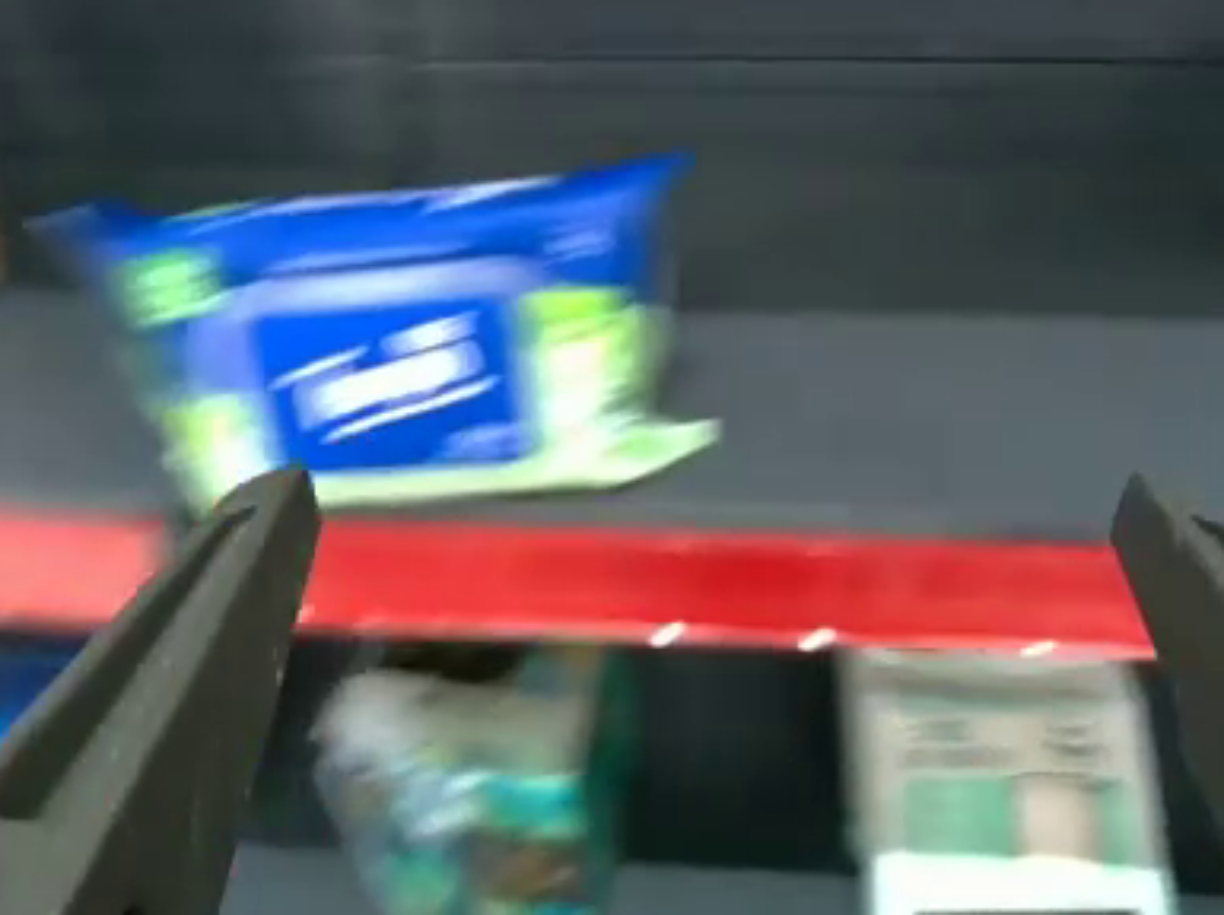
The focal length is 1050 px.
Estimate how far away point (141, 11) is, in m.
0.584
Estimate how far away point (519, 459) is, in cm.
37.2
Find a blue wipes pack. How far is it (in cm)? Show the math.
Location: (392, 325)
Edges: (367, 195), (392, 499)
Apparent size = sqrt((392 - 367)**2 + (499 - 195)**2) = 305 px
Actual size ~ 10.6 cm
Depth = focal length * actual size / apparent size = 1050 * 10.6 / 305 = 36.5 cm
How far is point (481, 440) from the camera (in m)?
0.370
